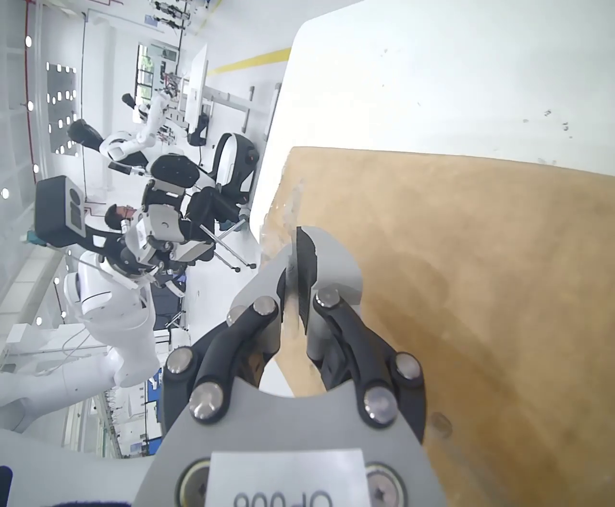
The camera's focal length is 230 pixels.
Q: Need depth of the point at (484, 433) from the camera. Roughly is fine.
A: approximately 9 centimeters
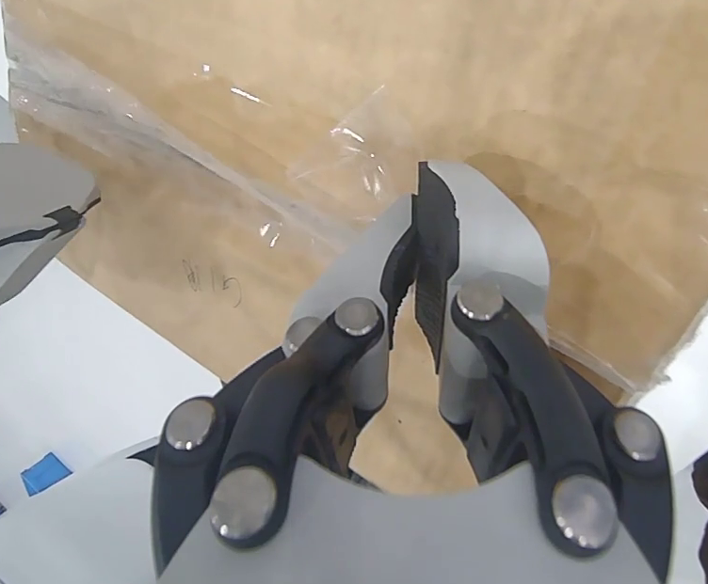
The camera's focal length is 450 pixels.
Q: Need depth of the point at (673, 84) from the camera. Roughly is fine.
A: approximately 8 centimeters
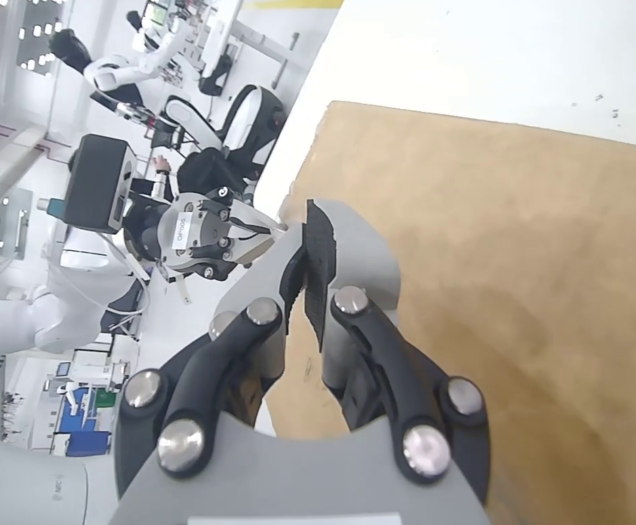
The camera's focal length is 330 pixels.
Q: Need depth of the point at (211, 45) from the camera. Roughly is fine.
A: approximately 195 centimeters
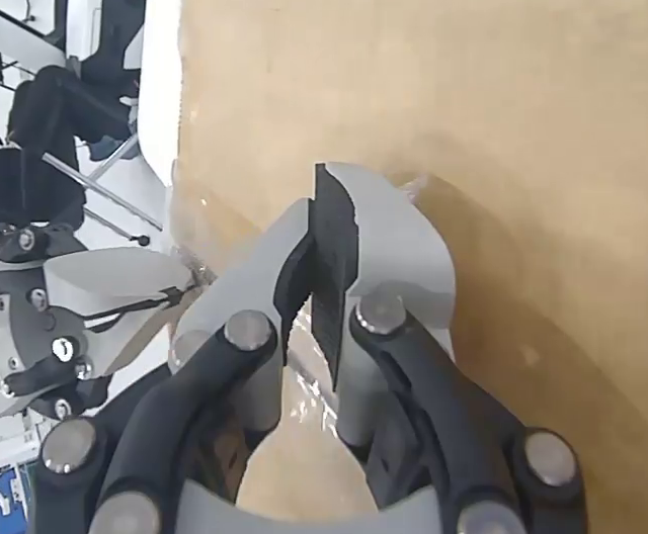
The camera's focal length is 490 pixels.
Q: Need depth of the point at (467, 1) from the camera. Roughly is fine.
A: approximately 9 centimeters
